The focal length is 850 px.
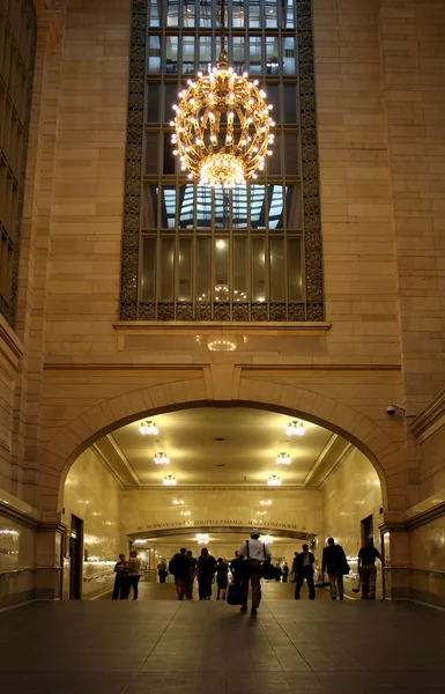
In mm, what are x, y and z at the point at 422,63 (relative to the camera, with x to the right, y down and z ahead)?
(4549, -6455, 19234)

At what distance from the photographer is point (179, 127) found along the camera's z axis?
1352cm

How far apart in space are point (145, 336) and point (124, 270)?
63.6 inches

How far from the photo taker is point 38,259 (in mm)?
17766

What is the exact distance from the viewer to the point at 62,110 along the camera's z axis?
19.3 m

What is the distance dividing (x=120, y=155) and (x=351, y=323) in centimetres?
641

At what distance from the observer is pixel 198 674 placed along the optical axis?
21.7ft

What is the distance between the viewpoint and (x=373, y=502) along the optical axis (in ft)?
64.5

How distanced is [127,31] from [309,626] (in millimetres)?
14914

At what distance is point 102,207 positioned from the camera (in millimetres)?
18562

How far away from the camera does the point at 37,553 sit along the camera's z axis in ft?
53.8

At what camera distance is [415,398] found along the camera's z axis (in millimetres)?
17047

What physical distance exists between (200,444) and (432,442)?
34.7 ft

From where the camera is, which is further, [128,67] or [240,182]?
[128,67]

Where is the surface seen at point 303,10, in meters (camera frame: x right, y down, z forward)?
(1.95, -8.08, 20.34)

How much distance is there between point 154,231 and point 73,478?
641 centimetres

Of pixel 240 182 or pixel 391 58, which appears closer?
pixel 240 182

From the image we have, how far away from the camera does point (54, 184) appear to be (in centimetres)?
1866

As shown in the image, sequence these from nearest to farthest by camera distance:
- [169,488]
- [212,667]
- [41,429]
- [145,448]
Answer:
[212,667], [41,429], [145,448], [169,488]

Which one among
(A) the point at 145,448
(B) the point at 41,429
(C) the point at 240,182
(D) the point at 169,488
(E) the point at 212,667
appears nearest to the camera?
(E) the point at 212,667

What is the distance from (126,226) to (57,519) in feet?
21.2

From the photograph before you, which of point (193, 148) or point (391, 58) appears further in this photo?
point (391, 58)

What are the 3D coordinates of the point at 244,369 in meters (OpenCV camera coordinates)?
(0.46, 0.47, 17.55)
